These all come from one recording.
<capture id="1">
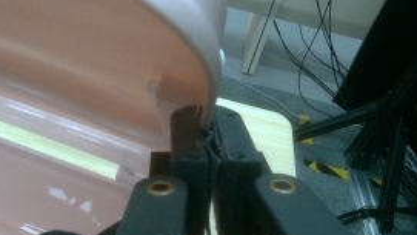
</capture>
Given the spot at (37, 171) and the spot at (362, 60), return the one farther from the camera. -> the spot at (362, 60)
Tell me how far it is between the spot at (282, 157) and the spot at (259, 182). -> approximately 36.3 centimeters
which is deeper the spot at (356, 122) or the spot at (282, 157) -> the spot at (356, 122)
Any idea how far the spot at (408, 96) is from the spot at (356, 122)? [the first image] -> approximately 18.5 centimeters
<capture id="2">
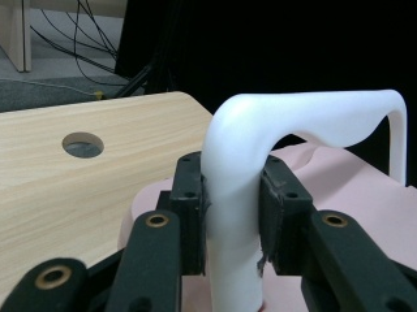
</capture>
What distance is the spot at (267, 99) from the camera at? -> approximately 9.3 centimeters
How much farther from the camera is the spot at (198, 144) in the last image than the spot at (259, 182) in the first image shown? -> 37.1 centimeters
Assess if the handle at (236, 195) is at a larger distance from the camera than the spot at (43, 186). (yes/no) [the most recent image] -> no
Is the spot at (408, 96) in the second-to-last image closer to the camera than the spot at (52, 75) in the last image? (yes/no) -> yes
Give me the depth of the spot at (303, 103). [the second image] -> approximately 10.6 centimeters
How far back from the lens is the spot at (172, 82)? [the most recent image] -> approximately 138.9 centimeters
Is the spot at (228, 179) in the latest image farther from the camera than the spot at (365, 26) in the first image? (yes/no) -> no
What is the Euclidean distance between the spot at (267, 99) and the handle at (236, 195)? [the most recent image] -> approximately 3.3 centimeters
